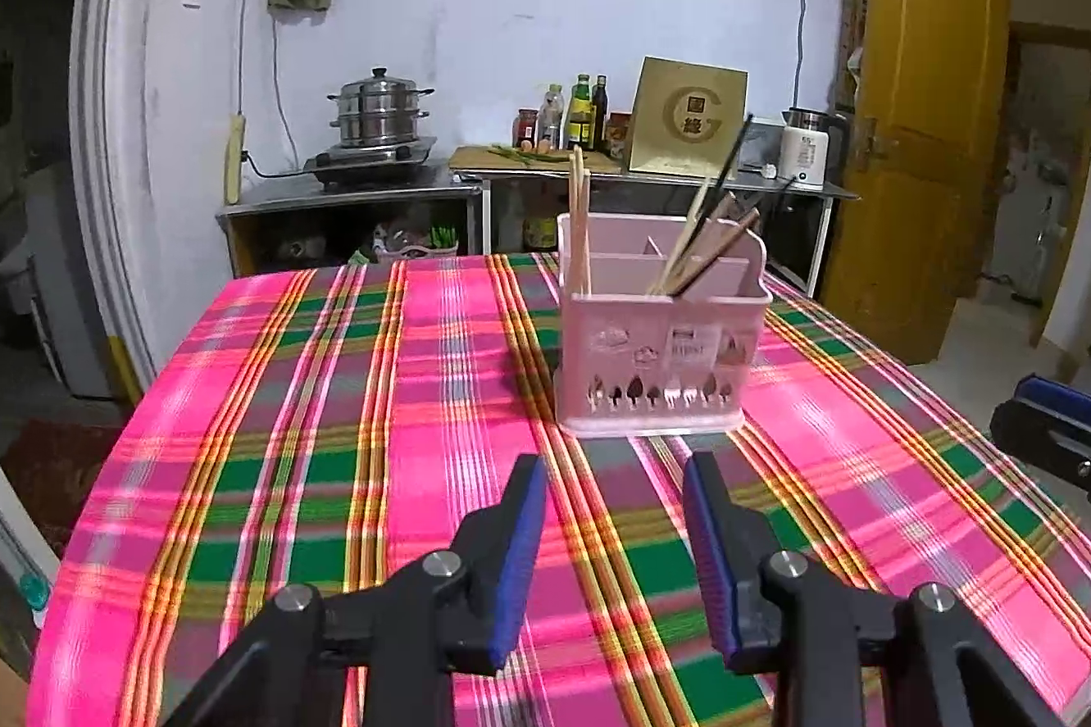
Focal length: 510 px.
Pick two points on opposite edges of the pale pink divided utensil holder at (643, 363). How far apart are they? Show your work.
Physical size ≈ 17.0 cm
Edge pixels: (662, 434), (665, 217)
Size in pixels = √((665 - 662)² + (434 - 217)²) = 217 px
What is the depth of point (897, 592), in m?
0.241
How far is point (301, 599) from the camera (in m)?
0.060
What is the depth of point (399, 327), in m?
0.482
